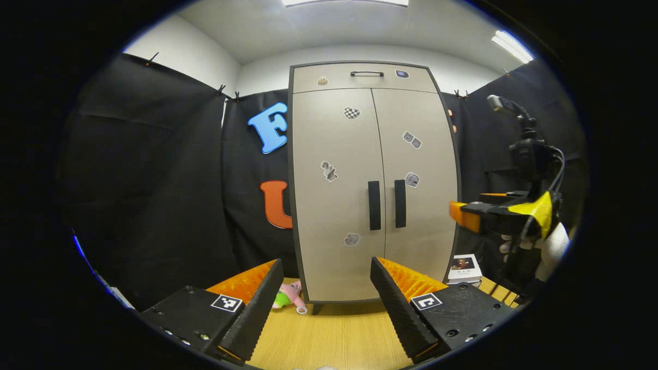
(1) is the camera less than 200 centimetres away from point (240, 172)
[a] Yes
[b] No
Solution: a
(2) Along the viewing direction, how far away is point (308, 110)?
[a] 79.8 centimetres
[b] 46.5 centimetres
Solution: b
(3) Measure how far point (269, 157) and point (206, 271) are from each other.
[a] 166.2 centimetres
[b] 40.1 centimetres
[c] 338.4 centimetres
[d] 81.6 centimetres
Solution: d
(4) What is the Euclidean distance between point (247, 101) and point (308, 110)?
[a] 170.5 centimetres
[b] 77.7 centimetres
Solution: b
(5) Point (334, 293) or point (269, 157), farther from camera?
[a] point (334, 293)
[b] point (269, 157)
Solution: b
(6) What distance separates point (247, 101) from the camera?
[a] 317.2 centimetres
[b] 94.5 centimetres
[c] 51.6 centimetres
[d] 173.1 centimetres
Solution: b
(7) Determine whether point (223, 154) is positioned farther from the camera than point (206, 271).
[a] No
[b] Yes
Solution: b
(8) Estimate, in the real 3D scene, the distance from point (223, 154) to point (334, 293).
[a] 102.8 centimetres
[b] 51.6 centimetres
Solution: a
